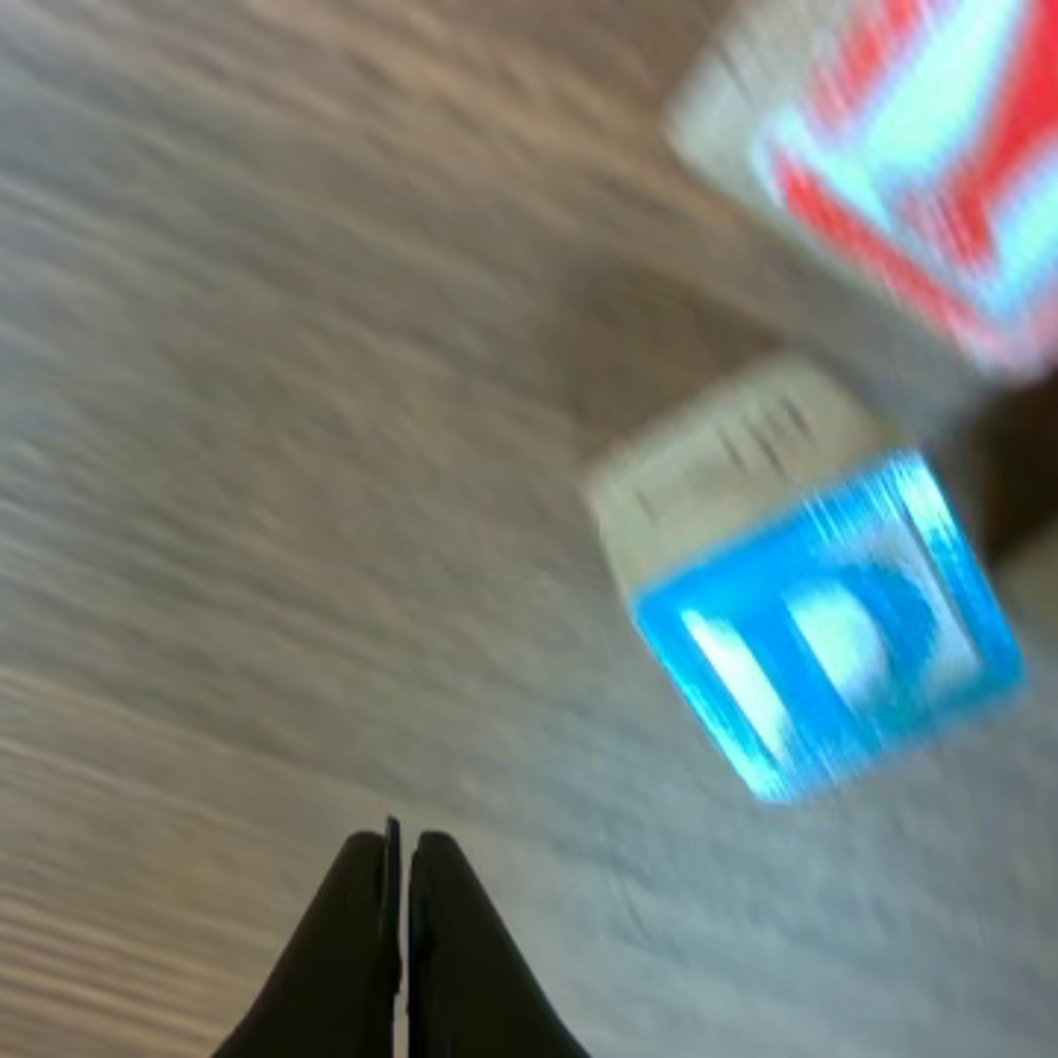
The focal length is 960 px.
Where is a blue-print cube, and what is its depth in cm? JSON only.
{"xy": [818, 618], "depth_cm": 9.0}
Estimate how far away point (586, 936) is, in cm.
15.4
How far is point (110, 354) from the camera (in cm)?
11.2
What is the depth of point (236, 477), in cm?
11.9
